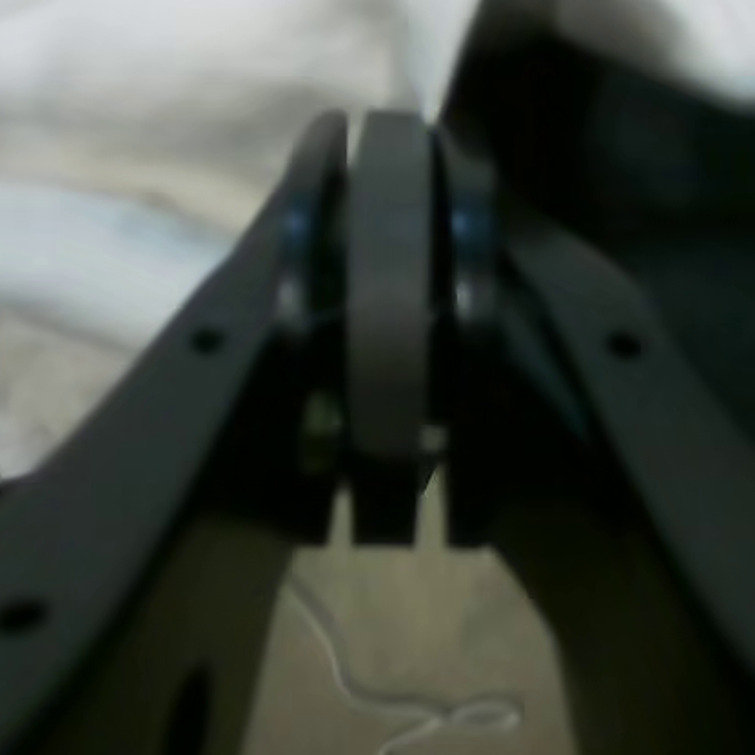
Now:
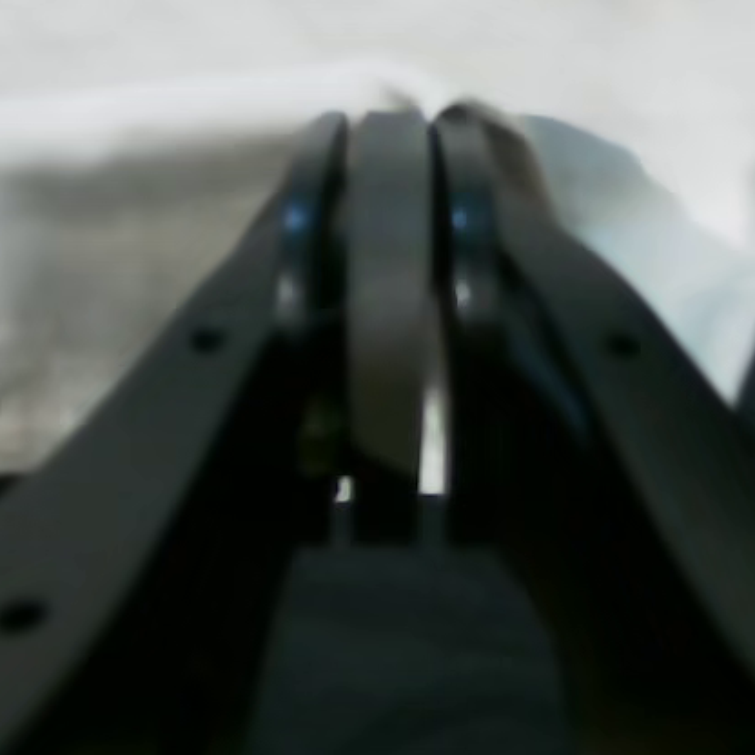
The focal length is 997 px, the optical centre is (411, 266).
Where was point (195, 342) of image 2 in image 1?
on the gripper
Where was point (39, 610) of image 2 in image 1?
on the gripper
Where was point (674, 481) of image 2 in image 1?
on the gripper
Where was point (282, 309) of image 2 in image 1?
on the gripper
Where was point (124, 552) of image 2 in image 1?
on the gripper
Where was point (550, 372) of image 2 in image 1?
on the gripper
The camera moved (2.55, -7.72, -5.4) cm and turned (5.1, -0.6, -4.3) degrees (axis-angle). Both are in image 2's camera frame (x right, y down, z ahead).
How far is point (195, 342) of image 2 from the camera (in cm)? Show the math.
In image 1: it moves with the camera, so can't triangulate
Estimated depth ≈ 8.5 cm
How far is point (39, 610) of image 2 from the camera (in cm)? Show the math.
In image 1: it moves with the camera, so can't triangulate
Estimated depth ≈ 5.8 cm
